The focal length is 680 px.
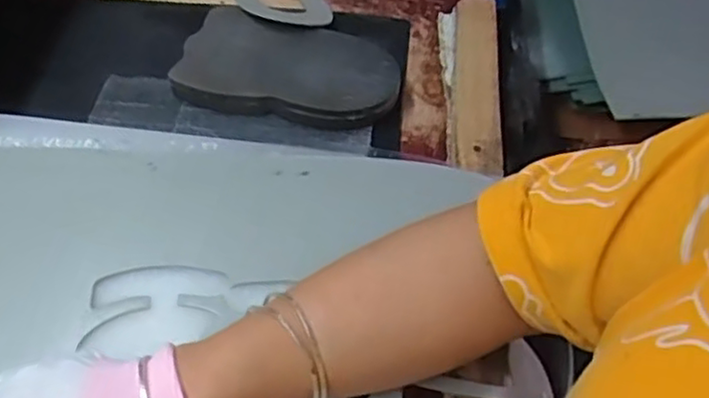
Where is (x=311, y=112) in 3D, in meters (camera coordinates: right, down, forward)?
(-0.036, -0.071, 0.546)

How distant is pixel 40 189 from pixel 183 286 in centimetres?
13.7

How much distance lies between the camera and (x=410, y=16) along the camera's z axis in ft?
2.174

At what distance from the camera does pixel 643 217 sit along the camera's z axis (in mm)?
302

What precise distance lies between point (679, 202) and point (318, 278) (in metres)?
0.164

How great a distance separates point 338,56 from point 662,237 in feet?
1.106

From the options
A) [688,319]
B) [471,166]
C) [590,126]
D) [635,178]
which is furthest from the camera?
[590,126]

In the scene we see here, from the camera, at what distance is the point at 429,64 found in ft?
2.031

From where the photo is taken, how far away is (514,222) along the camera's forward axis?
1.114ft

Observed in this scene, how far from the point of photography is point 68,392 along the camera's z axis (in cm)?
31.1

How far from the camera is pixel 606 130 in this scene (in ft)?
3.248

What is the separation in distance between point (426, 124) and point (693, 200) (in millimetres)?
303

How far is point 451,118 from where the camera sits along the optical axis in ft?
1.883

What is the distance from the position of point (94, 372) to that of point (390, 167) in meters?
0.249

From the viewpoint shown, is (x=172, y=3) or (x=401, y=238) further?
(x=172, y=3)

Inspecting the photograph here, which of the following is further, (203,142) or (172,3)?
(172,3)

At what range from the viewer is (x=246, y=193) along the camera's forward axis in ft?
1.575

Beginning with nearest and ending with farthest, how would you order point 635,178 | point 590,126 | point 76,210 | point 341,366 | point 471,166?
point 635,178
point 341,366
point 76,210
point 471,166
point 590,126

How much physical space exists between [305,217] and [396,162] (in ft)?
0.250

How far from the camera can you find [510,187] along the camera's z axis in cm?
34.7

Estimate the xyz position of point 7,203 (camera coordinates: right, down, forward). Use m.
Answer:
(-0.243, 0.004, 0.446)

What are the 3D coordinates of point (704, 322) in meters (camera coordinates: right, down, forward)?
(0.119, 0.042, 0.259)

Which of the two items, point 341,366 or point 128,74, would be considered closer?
point 341,366
